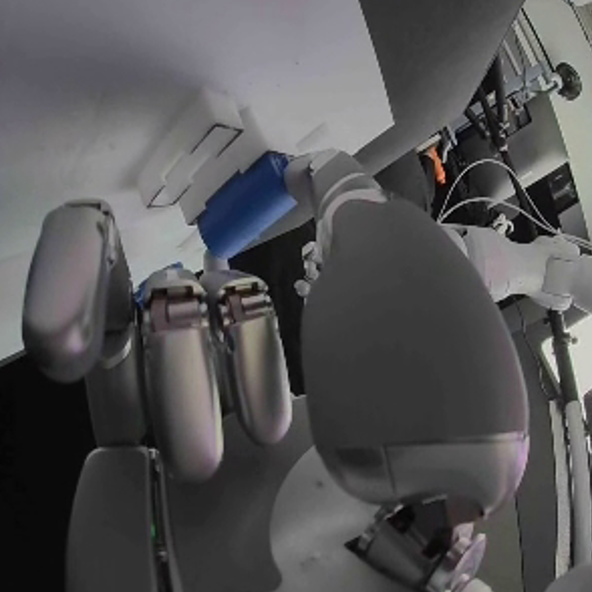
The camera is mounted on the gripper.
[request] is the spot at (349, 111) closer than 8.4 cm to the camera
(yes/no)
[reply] no
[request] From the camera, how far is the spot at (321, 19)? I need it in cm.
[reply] 8.4 cm
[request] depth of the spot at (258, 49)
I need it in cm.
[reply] 8.5 cm
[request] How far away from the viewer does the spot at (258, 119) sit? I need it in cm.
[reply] 13.3 cm
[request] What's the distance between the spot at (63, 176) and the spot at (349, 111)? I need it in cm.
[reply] 19.0 cm
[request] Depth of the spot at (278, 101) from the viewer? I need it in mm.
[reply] 126 mm
